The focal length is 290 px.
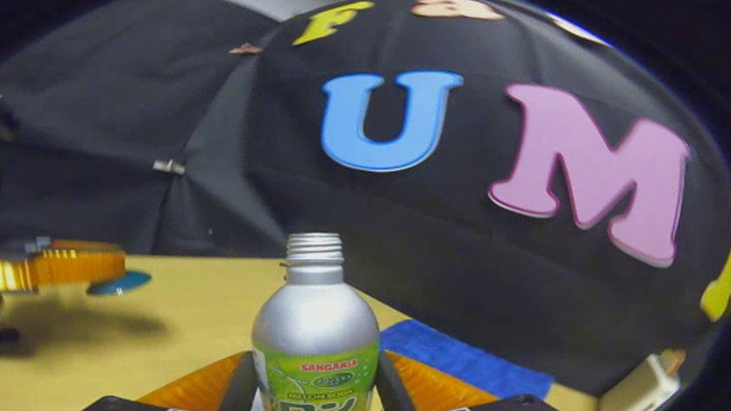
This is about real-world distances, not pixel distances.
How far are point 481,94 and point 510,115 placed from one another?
66 mm

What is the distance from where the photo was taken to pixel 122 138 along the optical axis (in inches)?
23.13

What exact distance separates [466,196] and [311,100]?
45.8cm

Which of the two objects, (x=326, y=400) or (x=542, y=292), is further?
(x=542, y=292)

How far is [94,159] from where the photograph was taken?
55.4cm

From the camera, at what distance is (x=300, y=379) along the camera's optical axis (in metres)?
0.096

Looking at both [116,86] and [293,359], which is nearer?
[293,359]

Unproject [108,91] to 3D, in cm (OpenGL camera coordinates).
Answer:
(-66.6, 44.5, -53.0)

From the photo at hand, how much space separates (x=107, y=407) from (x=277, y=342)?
76mm

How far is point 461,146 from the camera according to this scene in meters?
0.509

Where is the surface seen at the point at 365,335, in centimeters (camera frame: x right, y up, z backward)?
(0.2, -6.1, -11.2)

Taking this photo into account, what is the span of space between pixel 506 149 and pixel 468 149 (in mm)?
71

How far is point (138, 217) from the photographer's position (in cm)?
65.3

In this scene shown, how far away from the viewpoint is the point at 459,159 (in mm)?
513

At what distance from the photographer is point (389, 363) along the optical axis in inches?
4.85

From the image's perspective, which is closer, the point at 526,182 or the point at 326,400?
the point at 326,400

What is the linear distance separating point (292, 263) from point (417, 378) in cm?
8.1

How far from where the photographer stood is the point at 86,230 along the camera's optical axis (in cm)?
57.7

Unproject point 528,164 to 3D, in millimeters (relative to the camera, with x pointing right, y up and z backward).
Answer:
(271, 94, -432)

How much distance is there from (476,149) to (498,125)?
0.068 m

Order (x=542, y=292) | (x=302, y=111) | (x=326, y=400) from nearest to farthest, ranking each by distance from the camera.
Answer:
(x=326, y=400) → (x=542, y=292) → (x=302, y=111)

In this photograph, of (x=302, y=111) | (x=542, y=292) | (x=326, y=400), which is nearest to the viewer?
(x=326, y=400)

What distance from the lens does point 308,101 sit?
707 mm
